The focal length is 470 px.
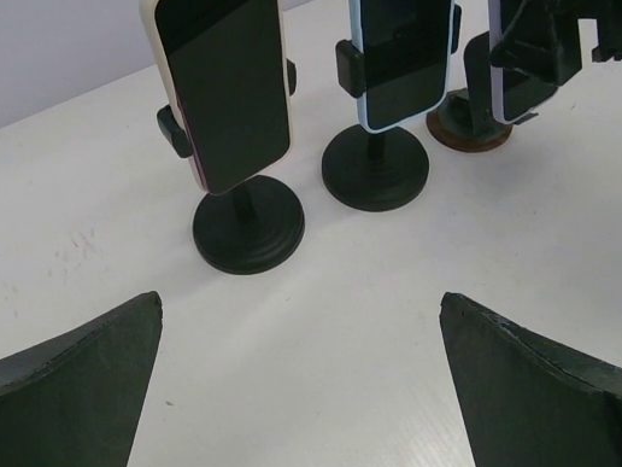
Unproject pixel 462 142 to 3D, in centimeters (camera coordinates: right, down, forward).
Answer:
(16.2, -9.7, 51.1)

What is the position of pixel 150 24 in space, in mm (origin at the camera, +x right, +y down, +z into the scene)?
(-76, -98, 223)

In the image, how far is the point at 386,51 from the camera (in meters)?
0.328

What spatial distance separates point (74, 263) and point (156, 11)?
328 mm

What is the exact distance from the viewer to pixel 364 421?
0.370 metres

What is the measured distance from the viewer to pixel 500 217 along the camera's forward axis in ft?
1.525

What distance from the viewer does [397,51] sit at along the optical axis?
13.04 inches

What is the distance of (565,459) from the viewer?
77 millimetres

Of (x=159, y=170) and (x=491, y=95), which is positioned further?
(x=159, y=170)

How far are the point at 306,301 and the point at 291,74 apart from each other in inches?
8.14

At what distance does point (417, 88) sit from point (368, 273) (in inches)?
6.66

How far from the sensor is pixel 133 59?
0.613 m

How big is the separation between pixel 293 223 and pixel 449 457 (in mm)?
243

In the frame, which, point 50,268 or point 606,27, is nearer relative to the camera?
point 606,27

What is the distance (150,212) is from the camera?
496 mm

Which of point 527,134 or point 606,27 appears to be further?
point 527,134

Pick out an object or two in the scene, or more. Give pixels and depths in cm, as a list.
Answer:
- cream-cased phone (221, 73): 26.4 cm
- blue-cased phone (403, 36): 32.6 cm
- brown round-based stand (469, 133): 51.1 cm

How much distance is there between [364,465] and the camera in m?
0.353
